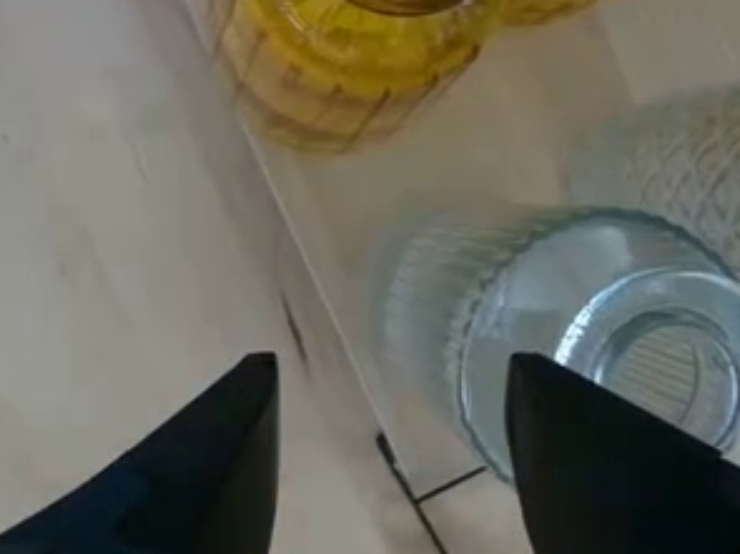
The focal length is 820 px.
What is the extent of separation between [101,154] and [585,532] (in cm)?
22.4

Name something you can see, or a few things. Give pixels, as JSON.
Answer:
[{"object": "clear vase", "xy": [625, 349]}]

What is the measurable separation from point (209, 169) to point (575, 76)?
0.122 metres

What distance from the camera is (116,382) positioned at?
10.79 inches

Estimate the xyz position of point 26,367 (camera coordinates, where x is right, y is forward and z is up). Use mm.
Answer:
(-117, 268, -31)

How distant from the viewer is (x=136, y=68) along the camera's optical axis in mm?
265

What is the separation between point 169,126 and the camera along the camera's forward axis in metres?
0.269

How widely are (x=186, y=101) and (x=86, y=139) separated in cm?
3.6

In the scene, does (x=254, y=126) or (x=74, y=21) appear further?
(x=74, y=21)

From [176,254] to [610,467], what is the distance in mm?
216

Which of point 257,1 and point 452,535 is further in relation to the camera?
point 452,535

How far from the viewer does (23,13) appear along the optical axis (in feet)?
0.843

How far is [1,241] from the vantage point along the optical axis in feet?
0.862

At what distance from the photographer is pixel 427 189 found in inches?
9.44

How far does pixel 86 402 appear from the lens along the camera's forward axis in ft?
0.896

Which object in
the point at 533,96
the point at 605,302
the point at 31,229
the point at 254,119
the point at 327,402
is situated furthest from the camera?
the point at 327,402

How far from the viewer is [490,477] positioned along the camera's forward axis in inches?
11.87

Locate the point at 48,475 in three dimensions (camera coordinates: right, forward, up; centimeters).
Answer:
(-11.0, 27.3, -6.8)
